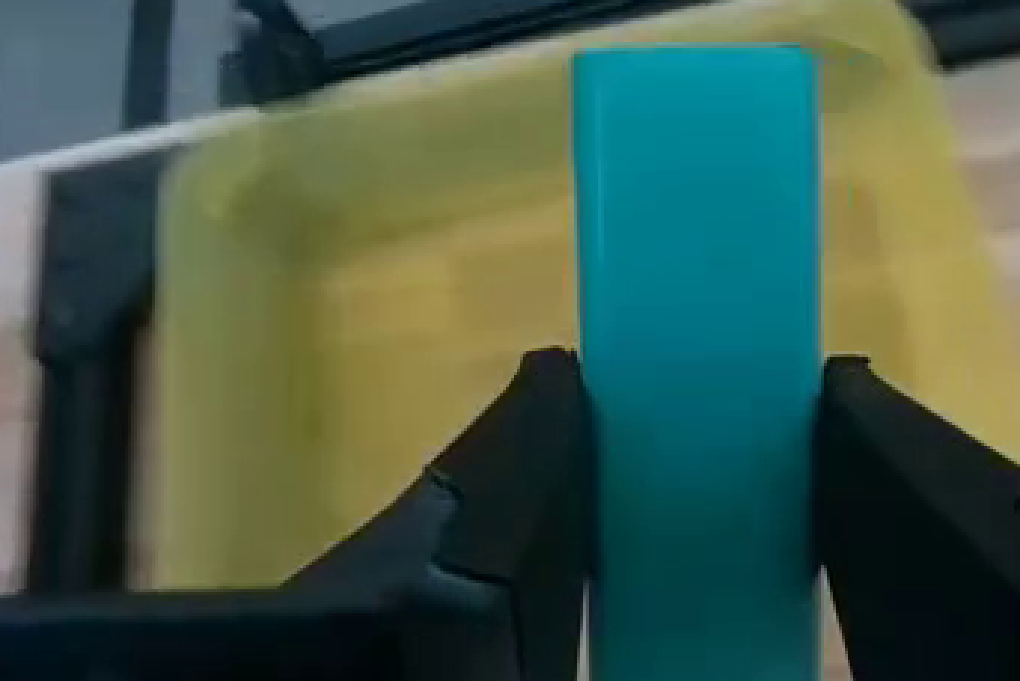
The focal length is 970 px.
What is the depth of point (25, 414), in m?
0.295
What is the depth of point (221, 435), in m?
0.233
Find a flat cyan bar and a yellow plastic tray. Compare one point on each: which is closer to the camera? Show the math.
Flat cyan bar: at (694, 307), depth ≈ 9.3 cm
Yellow plastic tray: at (373, 281), depth ≈ 29.4 cm
Comparison: 9.3 < 29.4
Closer: flat cyan bar
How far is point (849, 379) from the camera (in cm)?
9.7
